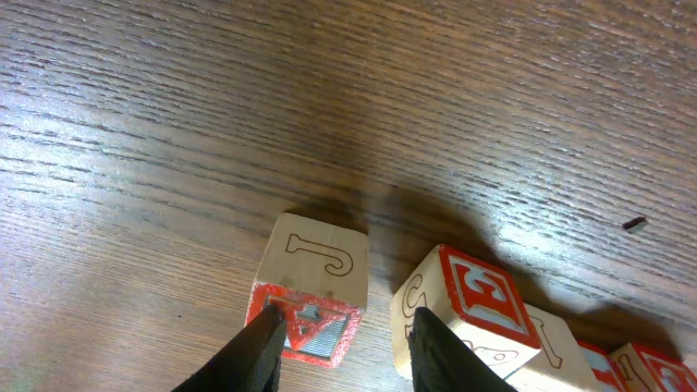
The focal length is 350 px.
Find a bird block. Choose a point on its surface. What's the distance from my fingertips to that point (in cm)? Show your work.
Where the fingertips would meet: pixel (344, 324), depth ≈ 9.5 cm
Bird block: pixel (310, 279), depth ≈ 9.3 cm
Forward = object depth - fingertip depth = 9.3 - 9.5 = -0.2 cm
Right of the fingertips ≈ -0.9 cm
Down from the fingertips ≈ -1.3 cm
Straight-line distance = sqrt(forward^2 + right^2 + down^2) = sqrt((-0.2)^2 + (-0.9)^2 + (-1.3)^2) = 1.6 cm
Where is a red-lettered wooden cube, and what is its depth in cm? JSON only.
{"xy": [655, 374], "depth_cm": 12.3}
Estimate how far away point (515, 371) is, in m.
0.10
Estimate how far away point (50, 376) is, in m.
0.18
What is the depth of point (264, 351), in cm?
7.3
